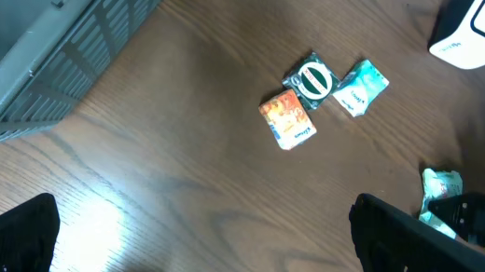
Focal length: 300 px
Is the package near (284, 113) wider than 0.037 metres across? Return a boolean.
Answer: true
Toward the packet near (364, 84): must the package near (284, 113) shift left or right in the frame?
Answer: right
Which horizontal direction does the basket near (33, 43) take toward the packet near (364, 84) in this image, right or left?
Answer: right
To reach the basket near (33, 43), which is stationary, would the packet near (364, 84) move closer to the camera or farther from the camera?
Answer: closer
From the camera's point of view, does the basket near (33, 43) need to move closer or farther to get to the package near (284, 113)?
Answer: farther
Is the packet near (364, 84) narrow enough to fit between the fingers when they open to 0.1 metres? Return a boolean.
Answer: true
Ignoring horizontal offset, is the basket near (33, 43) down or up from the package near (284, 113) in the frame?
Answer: up
